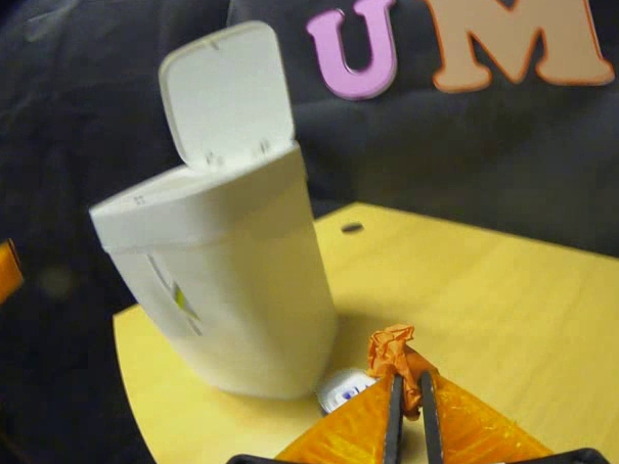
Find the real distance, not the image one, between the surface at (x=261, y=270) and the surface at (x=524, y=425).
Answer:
290 mm
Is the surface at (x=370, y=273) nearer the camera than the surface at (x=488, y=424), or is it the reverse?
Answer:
the surface at (x=488, y=424)
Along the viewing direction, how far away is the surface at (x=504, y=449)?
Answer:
63 mm
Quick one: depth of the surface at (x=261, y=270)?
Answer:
287 mm
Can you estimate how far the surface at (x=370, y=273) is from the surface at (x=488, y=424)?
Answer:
483 mm
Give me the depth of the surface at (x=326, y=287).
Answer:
421 mm
